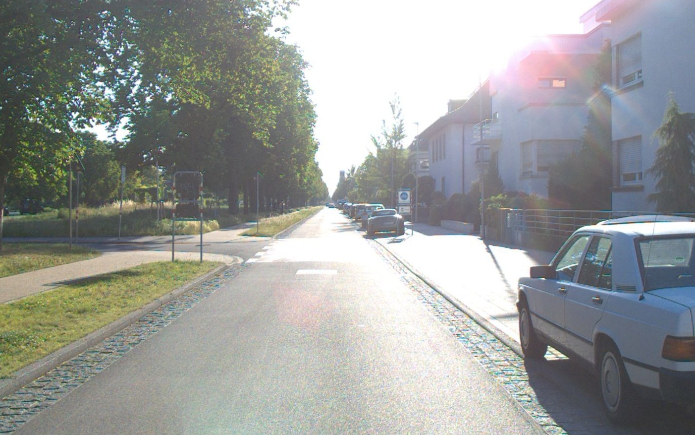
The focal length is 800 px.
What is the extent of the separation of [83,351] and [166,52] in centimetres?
1115

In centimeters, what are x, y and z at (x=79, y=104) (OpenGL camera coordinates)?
(-729, 291, -2168)

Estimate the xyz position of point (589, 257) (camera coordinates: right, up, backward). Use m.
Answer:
(2.06, -0.32, -6.79)

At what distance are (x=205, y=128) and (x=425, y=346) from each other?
44.8 m

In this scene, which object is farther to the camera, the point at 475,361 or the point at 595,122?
the point at 595,122

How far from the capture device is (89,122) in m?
21.8

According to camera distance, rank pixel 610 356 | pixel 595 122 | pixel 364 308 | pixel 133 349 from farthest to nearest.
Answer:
pixel 595 122
pixel 364 308
pixel 133 349
pixel 610 356

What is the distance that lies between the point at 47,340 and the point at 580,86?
36.0 meters

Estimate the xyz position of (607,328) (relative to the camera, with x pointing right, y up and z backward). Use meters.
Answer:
(1.95, -0.79, -6.03)

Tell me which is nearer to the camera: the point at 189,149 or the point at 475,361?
the point at 475,361

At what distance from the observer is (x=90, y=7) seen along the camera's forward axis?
1668 centimetres

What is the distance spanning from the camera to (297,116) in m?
76.1

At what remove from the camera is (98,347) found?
8.93 meters

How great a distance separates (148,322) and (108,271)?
619 centimetres

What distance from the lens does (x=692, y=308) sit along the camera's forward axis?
4973 millimetres

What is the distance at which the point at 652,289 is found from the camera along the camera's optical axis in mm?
5500

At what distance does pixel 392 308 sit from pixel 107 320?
13.8ft

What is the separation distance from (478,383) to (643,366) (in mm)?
1936

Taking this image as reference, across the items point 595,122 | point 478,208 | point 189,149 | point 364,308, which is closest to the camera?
point 364,308

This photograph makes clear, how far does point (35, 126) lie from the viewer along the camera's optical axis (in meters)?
20.2

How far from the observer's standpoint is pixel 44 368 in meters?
7.67

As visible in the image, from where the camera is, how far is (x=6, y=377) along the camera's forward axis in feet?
22.9

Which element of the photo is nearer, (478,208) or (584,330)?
(584,330)
